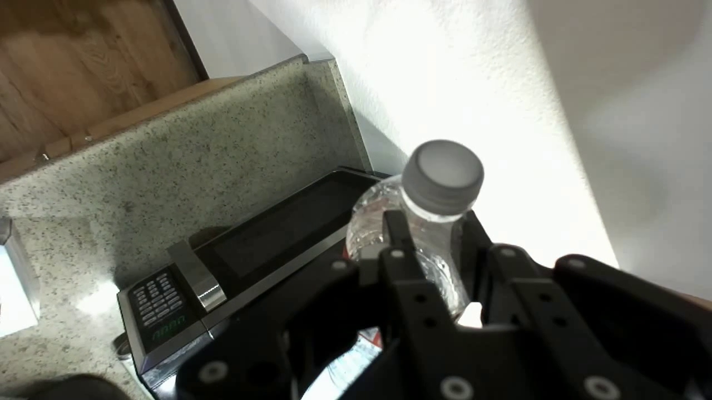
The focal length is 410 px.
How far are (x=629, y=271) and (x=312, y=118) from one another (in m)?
0.608

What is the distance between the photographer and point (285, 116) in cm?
81.0

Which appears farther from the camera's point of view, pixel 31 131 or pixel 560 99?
pixel 31 131

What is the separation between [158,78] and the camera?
1.461 m

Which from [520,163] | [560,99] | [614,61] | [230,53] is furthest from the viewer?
[230,53]

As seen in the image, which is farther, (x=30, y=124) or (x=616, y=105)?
(x=30, y=124)

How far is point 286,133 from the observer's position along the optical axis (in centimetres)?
81.8

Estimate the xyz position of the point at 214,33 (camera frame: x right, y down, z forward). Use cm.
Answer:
(-42.2, -49.0, 119.4)

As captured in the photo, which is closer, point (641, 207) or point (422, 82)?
point (641, 207)

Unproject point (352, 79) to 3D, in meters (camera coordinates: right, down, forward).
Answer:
(-0.012, -0.221, 0.743)

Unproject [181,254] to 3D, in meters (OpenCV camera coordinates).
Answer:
(-0.262, 0.080, 0.602)

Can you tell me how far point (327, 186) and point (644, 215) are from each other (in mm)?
521

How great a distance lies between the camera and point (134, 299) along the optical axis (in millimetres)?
590

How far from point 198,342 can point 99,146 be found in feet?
1.230

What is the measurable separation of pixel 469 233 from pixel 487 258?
0.019m

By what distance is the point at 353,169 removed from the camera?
34.19 inches

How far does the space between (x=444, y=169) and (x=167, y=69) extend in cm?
157.4

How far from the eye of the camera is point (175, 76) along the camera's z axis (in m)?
1.492

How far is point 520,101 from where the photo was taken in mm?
486

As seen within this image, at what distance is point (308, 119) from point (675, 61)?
619 millimetres

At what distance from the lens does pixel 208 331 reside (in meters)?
0.479

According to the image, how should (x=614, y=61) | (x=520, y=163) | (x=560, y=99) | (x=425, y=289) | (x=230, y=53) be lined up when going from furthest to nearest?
1. (x=230, y=53)
2. (x=520, y=163)
3. (x=560, y=99)
4. (x=614, y=61)
5. (x=425, y=289)

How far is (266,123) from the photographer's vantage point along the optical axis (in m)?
0.791
